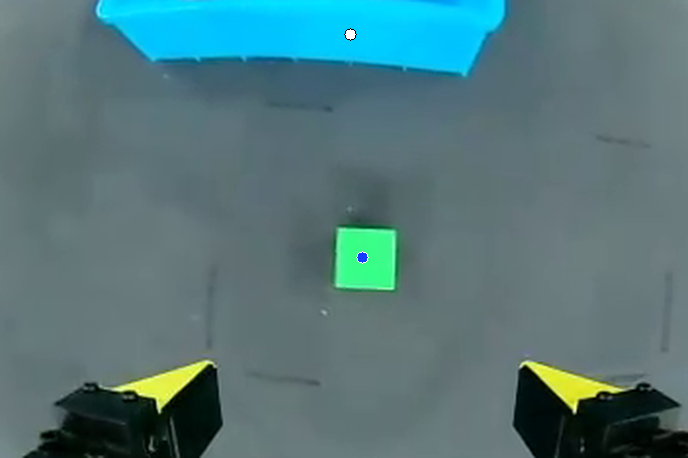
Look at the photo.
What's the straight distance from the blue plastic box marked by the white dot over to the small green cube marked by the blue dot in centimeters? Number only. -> 11.9
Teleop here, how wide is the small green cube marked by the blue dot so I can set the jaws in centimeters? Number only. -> 3.0
